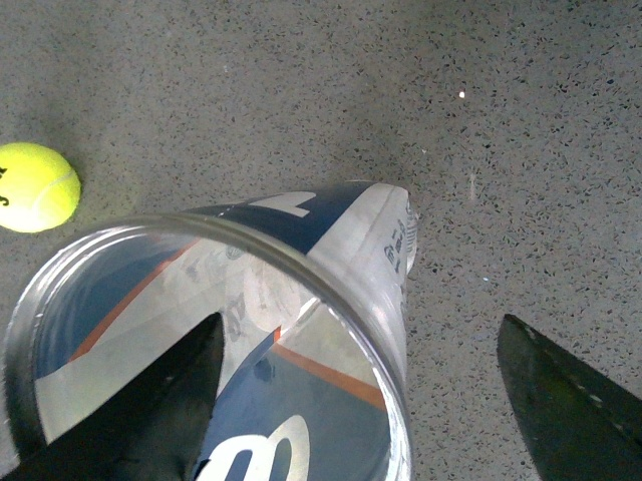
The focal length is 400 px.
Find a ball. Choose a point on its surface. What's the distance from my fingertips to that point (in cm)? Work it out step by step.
Where the fingertips would meet: pixel (355, 330), depth ≈ 10.2 cm
Ball: pixel (38, 180), depth ≈ 29.2 cm
Forward = object depth - fingertip depth = 29.2 - 10.2 = 19.0 cm
Right of the fingertips ≈ -21.7 cm
Down from the fingertips ≈ -7.0 cm
Total distance = √(forward² + right² + down²) = √(19.0² + (-21.7)² + (-7.0)²) = 29.7 cm
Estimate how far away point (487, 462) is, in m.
0.266
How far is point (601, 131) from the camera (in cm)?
22.3
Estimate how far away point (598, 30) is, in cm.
21.8
